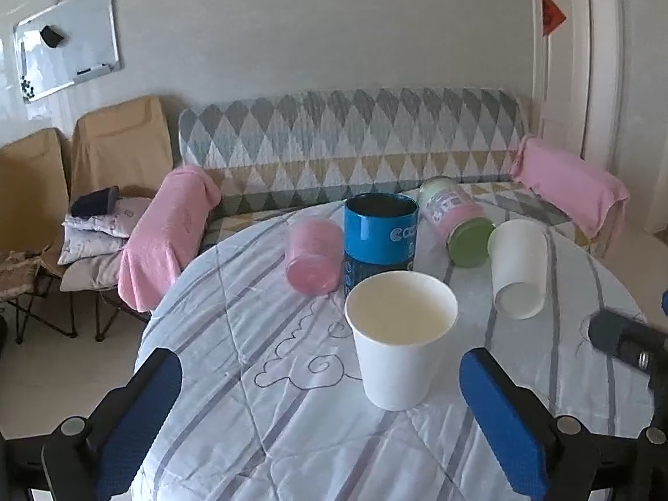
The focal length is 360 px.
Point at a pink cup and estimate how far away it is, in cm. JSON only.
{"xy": [314, 254], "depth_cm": 34.3}
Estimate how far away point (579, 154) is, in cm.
212.3
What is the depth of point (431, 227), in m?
0.460
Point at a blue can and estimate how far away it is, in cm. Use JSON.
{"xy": [382, 223], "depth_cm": 27.2}
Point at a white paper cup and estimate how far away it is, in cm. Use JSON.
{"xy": [401, 317], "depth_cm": 21.7}
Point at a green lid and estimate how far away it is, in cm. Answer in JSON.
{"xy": [468, 244], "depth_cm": 36.7}
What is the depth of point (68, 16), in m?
1.014
